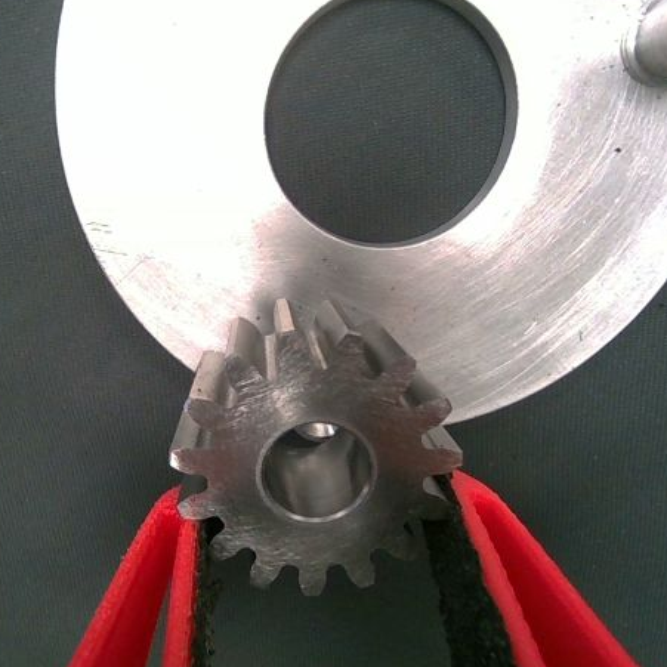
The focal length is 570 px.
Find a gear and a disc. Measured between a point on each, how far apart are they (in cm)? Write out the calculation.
Gear: pixel (312, 462), depth ≈ 9.1 cm
Disc: pixel (589, 210), depth ≈ 11.8 cm
Offset in the image plane ≈ 7.6 cm
Depth offset = 11.8 - 9.1 = 2.7 cm
Total distance = √(offset in the image plane² + depth offset²) = √(7.6² + 2.7²) = 8.1 cm
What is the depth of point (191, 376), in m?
0.14
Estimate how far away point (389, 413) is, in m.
0.08
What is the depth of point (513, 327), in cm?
12.6
